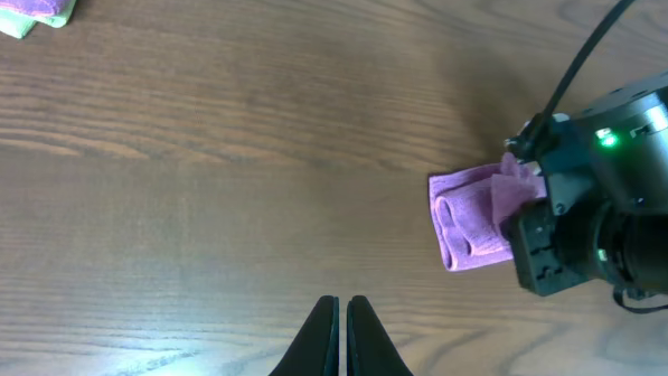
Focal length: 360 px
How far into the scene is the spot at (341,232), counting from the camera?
391 mm.
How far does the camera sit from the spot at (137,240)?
346 mm.
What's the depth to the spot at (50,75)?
357 mm.
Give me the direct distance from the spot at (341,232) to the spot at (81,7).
359 mm.
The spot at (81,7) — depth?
377 mm.
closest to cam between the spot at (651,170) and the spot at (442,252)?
The spot at (651,170).
